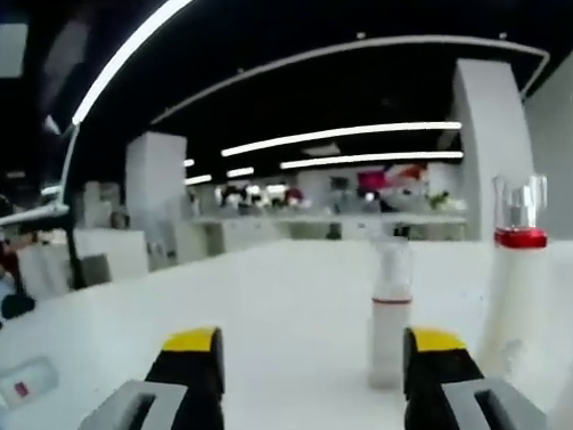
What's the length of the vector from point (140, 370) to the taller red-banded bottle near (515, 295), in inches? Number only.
12.7
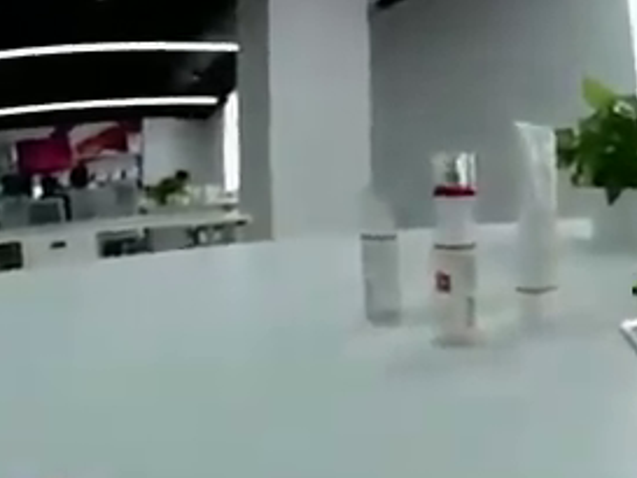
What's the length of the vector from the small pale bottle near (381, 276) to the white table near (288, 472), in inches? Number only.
10.7
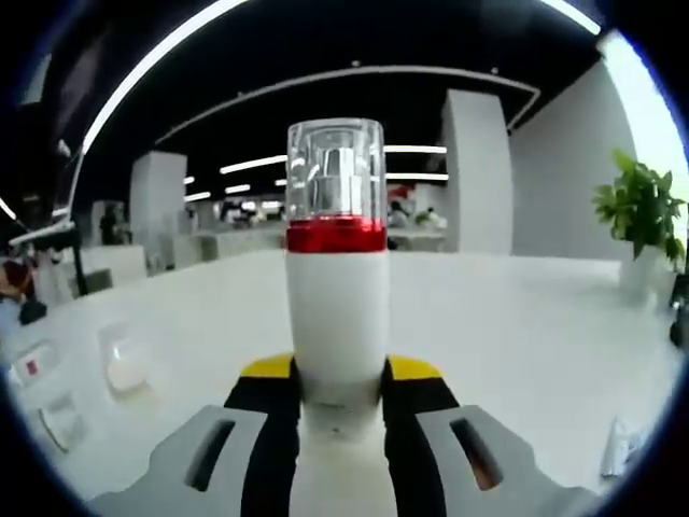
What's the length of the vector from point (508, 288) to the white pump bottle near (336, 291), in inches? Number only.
21.1
